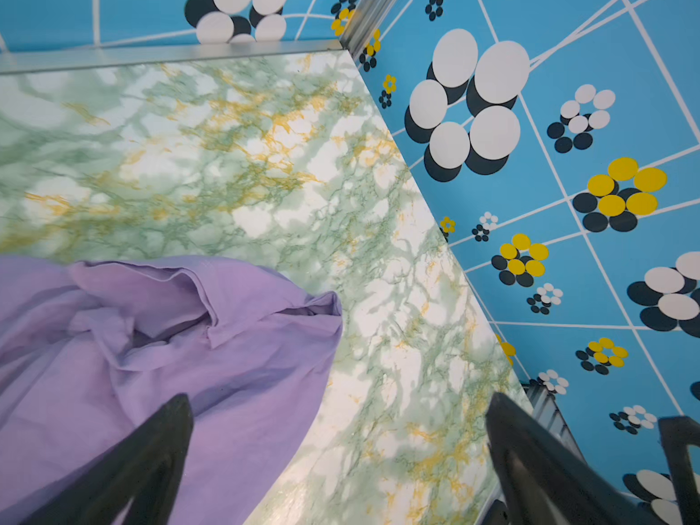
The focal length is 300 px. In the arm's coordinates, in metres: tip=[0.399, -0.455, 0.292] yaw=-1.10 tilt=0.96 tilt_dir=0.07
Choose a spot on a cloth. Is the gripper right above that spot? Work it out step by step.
Cloth: at (54, 351)
Going straight down, the gripper lands at: (209, 383)
Gap right in the picture ≈ -0.117 m
Gap up in the picture ≈ 0.024 m
Picture right, in the arm's axes = (cos(yaw), sin(yaw)) = (cos(-1.10), sin(-1.10)) = (0.454, -0.891)
Picture up, in the arm's axes = (-sin(yaw), cos(yaw)) = (0.891, 0.454)
Move = gap right × picture right + gap up × picture up = -0.117 × (0.454, -0.891) + 0.024 × (0.891, 0.454) = (-0.032, 0.115) m
Goal = tip + move = (0.399, -0.455) + (-0.032, 0.115) = (0.367, -0.340) m
Distance to move = √((-0.032)² + 0.115²) = 0.119 m
Lined up (within 0.02 m)? 0.119 ≥ 0.02, so no
